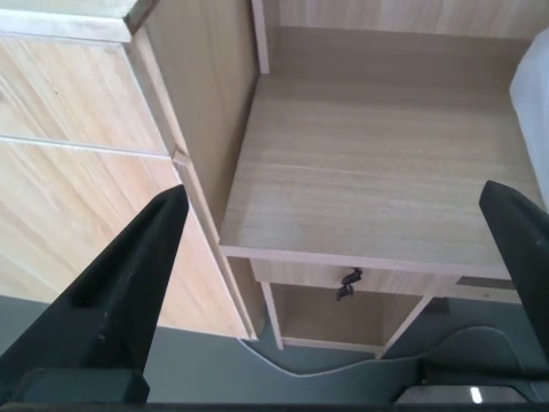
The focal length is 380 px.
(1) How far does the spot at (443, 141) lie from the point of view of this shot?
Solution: 20.6 in
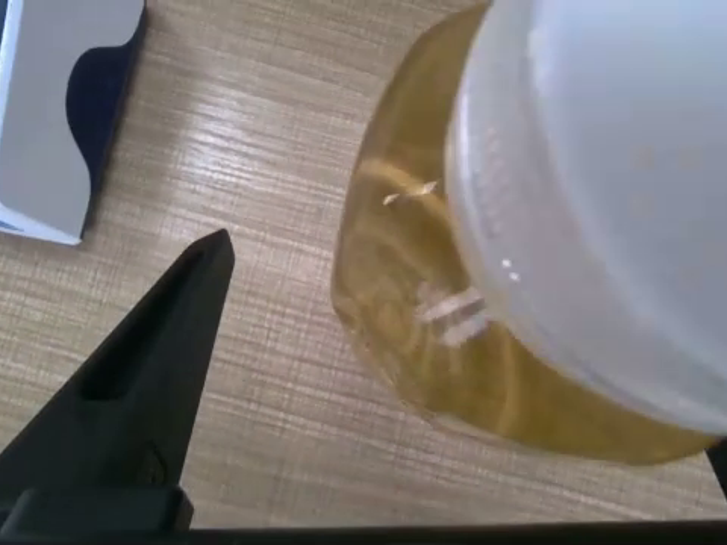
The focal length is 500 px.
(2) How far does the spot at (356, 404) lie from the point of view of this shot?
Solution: 7.2 in
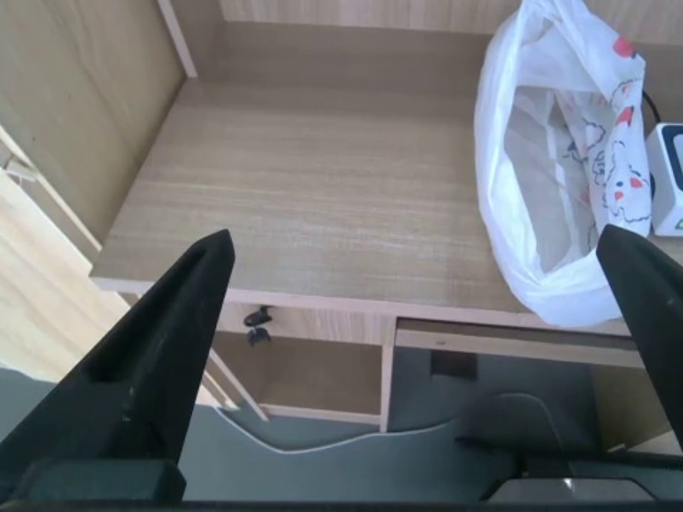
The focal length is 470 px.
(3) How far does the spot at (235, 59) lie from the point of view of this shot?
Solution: 26.1 in
